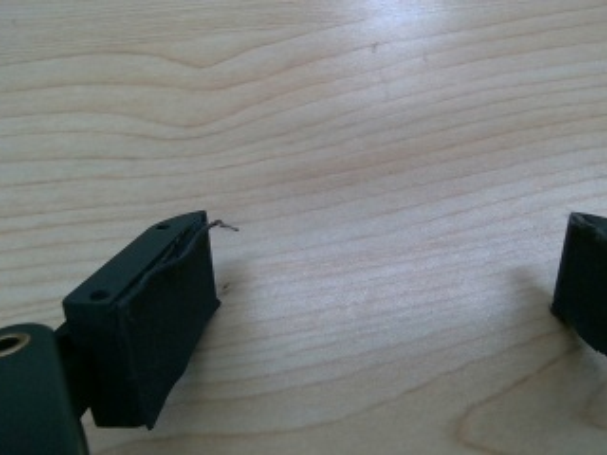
Query: Pixel (418, 260) to pixel (351, 57), how far? [meters] No need to be exact.
Result: 0.07 m.
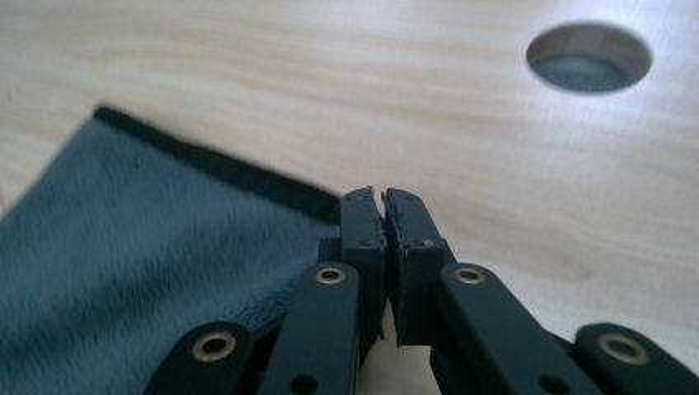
Query: Pixel (564, 102) to pixel (315, 79), how far? [meters] No need to be exact.
Result: 0.12 m.
